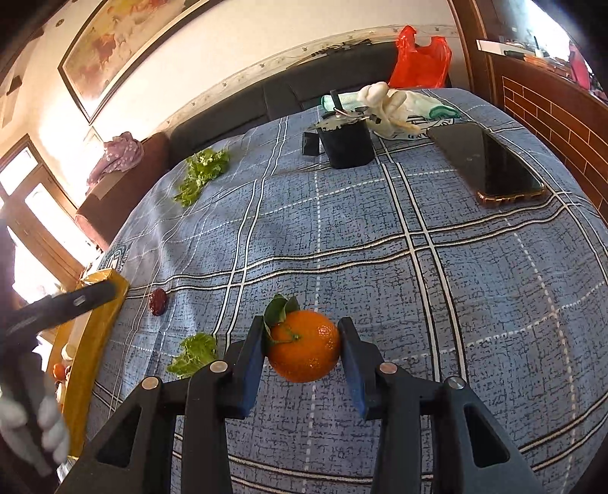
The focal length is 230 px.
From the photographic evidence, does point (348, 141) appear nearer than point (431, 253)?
No

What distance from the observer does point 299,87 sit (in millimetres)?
1044

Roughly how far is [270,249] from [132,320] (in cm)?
21.1

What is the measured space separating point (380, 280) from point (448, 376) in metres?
0.078

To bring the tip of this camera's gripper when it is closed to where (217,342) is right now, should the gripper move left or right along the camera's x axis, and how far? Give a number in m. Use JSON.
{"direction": "left", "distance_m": 0.067}

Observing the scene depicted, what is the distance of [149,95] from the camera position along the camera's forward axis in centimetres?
122.0

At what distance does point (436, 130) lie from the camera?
0.217 m

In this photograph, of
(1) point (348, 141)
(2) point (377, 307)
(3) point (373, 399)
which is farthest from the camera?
(1) point (348, 141)

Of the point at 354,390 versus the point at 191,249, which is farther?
the point at 191,249

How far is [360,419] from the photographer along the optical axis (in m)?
0.102

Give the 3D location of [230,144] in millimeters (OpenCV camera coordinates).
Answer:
(-167, -280, 487)

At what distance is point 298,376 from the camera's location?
98 millimetres

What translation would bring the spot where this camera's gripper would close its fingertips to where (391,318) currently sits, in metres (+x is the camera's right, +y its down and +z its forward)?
(0.054, -0.003, 0.002)

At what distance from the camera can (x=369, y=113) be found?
0.713 feet

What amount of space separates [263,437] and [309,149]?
0.314 m

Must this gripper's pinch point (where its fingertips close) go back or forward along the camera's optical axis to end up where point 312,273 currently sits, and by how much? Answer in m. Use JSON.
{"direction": "forward", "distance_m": 0.047}

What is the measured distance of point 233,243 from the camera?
239mm

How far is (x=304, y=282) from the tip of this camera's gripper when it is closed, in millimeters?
50

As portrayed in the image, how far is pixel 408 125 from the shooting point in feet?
0.750

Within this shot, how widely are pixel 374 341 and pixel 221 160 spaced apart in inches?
16.18

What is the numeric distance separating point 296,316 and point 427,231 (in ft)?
0.382

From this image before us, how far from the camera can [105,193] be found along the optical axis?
103.2 cm

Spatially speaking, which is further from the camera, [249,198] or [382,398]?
[249,198]

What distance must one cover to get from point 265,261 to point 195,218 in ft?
0.600

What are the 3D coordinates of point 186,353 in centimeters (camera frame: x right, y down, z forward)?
(-9.2, 7.4, 16.2)

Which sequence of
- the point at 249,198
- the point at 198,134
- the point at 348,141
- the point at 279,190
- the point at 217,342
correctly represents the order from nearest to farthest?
the point at 217,342 → the point at 348,141 → the point at 279,190 → the point at 249,198 → the point at 198,134

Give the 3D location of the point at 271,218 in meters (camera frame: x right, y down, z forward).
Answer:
(-0.030, -0.046, 0.240)
